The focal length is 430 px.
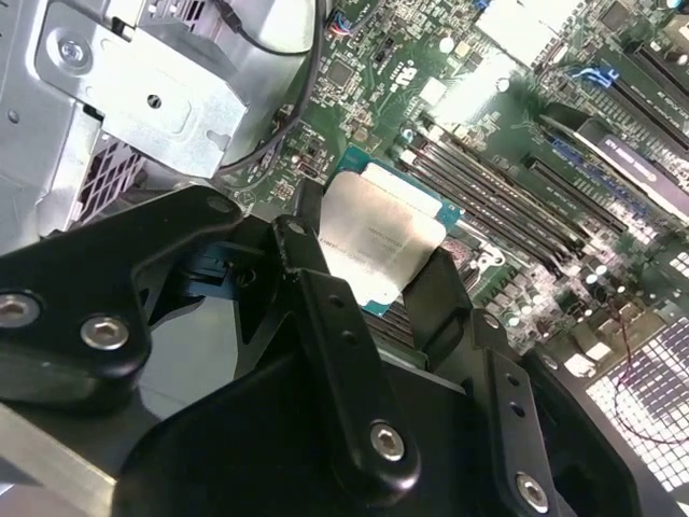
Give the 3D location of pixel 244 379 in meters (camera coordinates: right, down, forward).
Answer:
(-0.016, 0.021, 0.071)

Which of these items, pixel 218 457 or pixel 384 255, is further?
pixel 384 255

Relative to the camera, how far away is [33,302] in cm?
6.0

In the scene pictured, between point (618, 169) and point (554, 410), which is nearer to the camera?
point (554, 410)

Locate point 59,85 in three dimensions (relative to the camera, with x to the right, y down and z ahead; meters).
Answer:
(-0.122, -0.074, 0.182)

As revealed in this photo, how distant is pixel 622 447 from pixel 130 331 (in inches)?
3.92

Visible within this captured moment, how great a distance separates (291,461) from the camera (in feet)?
0.202

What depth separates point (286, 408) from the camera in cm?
6.9

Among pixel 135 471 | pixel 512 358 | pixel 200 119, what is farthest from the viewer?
pixel 200 119

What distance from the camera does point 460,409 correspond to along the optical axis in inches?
3.40

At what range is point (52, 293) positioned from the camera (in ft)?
0.206

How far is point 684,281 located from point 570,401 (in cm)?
26.2

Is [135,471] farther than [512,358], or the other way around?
[512,358]

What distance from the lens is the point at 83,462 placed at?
0.176 feet

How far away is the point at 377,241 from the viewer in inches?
5.68

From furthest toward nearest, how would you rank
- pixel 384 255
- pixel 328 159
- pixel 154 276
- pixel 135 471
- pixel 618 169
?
pixel 328 159
pixel 618 169
pixel 384 255
pixel 154 276
pixel 135 471

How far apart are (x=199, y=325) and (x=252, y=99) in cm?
15.0

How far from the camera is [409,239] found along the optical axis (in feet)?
0.472

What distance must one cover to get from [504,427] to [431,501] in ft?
0.072

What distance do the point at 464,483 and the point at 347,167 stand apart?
0.093m

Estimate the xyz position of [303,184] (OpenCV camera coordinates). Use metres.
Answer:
(-0.013, -0.024, 0.140)

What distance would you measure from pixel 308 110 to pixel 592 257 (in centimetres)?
23.4

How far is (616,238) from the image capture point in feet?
1.013
